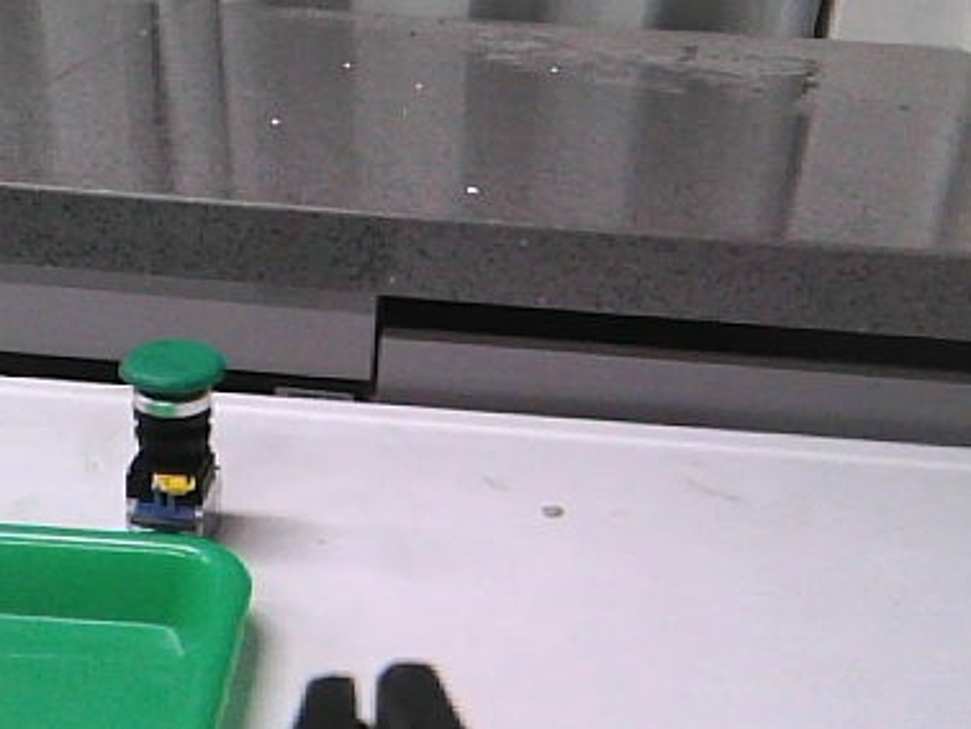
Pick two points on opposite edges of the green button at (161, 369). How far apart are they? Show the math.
Real size ≈ 3.7 cm
Edges: (122, 369), (224, 369)
Size in pixels = 224 - 122 = 102 px
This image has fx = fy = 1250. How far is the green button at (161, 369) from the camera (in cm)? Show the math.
Depth = focal length · real size / size in pixels = 1250 · 3.7 / 102 = 45.3 cm
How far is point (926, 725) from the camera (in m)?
0.414
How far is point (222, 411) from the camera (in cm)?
59.9
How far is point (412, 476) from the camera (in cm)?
54.9
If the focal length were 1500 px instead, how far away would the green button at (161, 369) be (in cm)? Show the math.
Depth = focal length · real size / size in pixels = 1500 · 3.7 / 102 = 54.4 cm
